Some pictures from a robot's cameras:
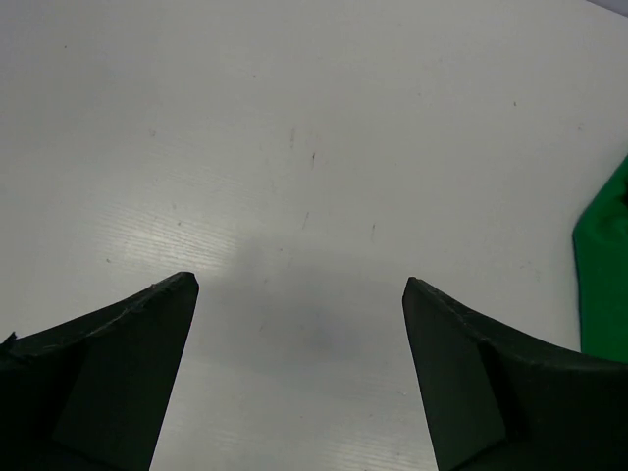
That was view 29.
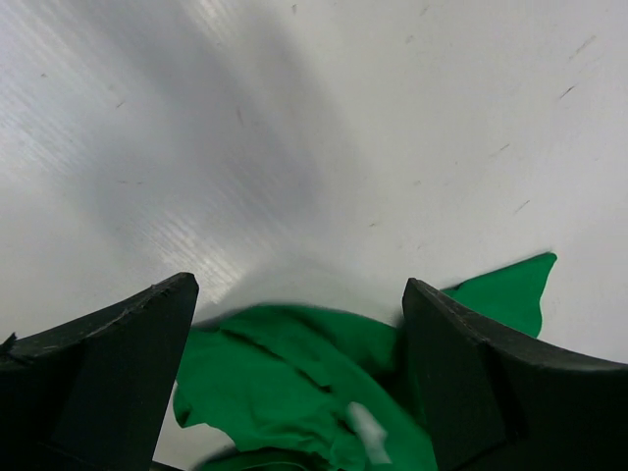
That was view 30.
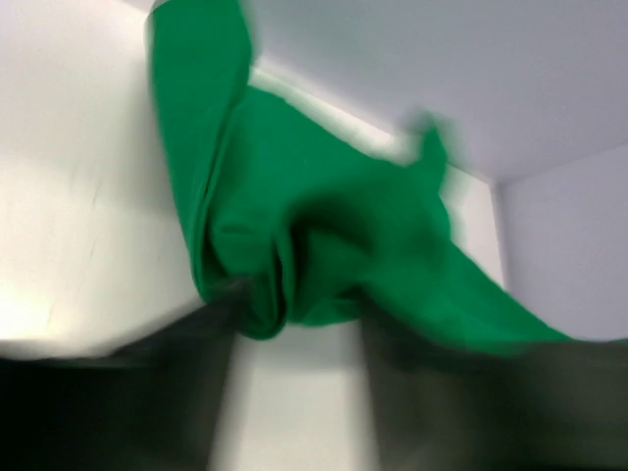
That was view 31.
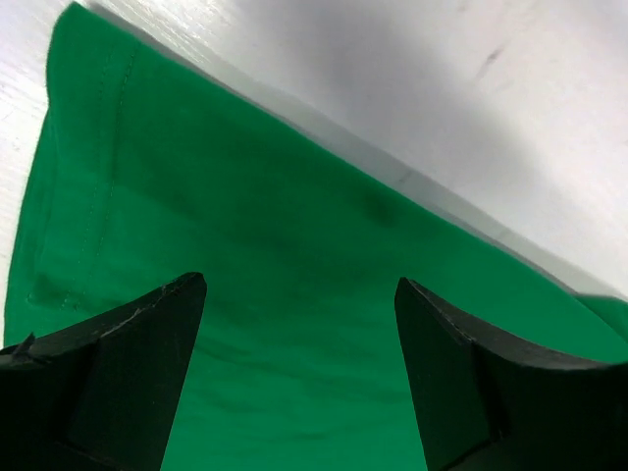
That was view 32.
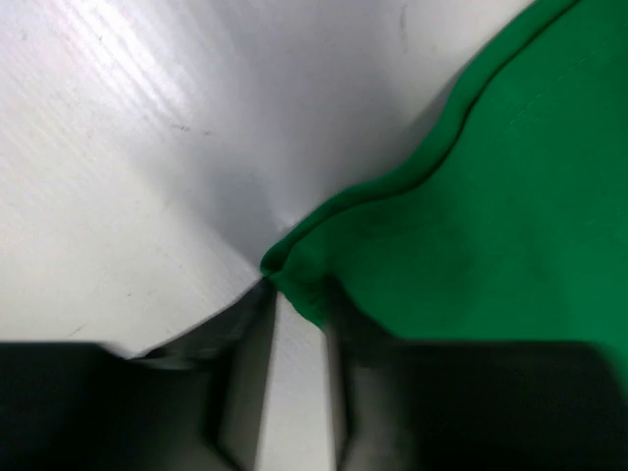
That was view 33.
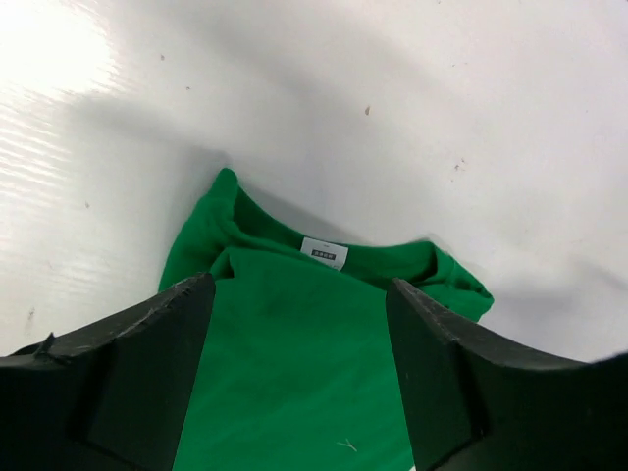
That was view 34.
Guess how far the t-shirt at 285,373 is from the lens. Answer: about 233 millimeters
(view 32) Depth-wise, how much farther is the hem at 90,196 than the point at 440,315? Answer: about 57 millimeters
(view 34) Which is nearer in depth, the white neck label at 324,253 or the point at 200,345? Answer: the point at 200,345
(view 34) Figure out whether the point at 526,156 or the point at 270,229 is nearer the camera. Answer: the point at 270,229
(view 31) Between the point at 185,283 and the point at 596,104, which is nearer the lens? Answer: the point at 185,283
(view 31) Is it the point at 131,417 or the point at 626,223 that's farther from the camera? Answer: the point at 626,223
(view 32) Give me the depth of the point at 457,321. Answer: about 97 millimeters
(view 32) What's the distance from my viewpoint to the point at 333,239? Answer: about 179 millimeters
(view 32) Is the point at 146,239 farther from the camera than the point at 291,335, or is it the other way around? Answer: the point at 291,335
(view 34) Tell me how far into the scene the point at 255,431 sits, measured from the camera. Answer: about 242 millimeters
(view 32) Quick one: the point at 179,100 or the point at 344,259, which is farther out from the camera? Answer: the point at 344,259
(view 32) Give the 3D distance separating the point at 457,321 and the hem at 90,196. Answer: about 148 millimeters
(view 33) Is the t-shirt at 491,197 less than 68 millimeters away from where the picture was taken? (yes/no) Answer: no
